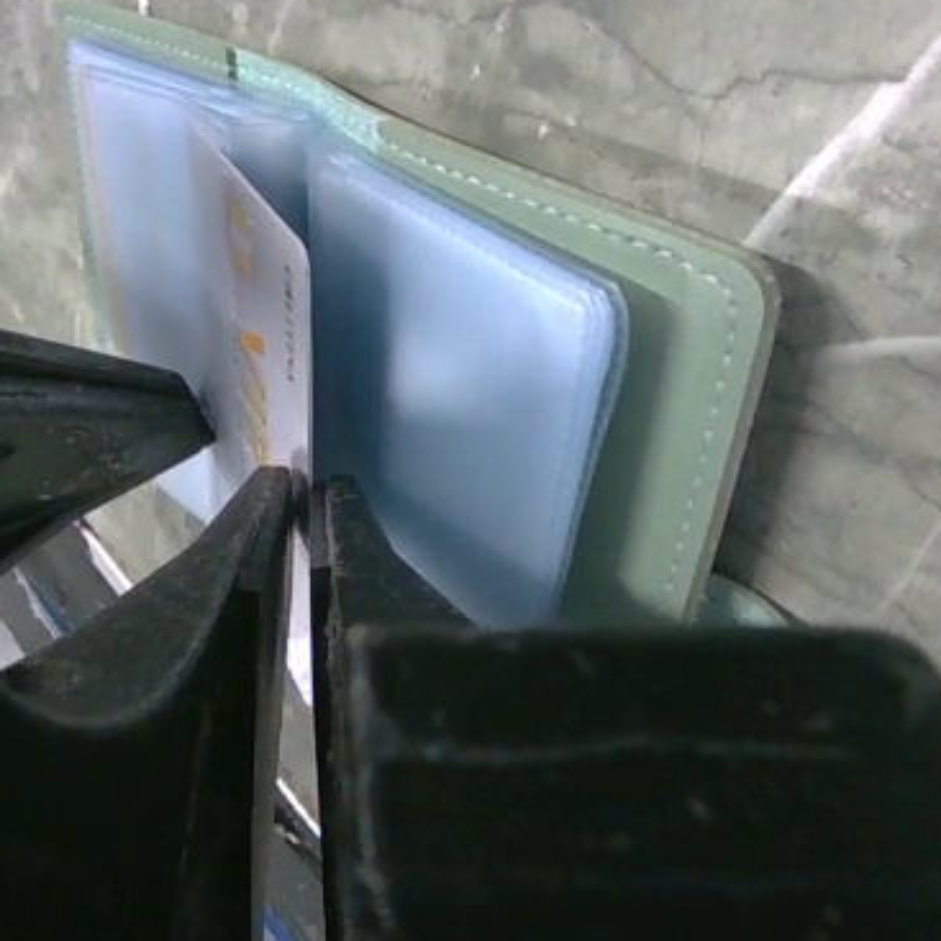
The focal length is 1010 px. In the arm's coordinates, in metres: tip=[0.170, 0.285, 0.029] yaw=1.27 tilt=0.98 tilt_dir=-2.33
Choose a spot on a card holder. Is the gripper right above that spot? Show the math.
Card holder: pixel (485, 296)
Where the gripper would land: (375, 455)
Gap right in the image ≈ 0.022 m
Gap up in the image ≈ 0.035 m
Image right, in the arm's axes = (cos(yaw), sin(yaw)) = (cos(1.27), sin(1.27)) = (0.296, 0.955)
Image up, in the arm's axes = (-sin(yaw), cos(yaw)) = (-0.955, 0.296)
Move = gap right × image right + gap up × image up = 0.022 × (0.296, 0.955) + 0.035 × (-0.955, 0.296) = (-0.027, 0.031) m
New position = tip + move = (0.170, 0.285) + (-0.027, 0.031) = (0.143, 0.316) m
Distance to move = √((-0.027)² + 0.031²) = 0.041 m
Lined up (within 0.02 m)? 0.041 ≥ 0.02, so no
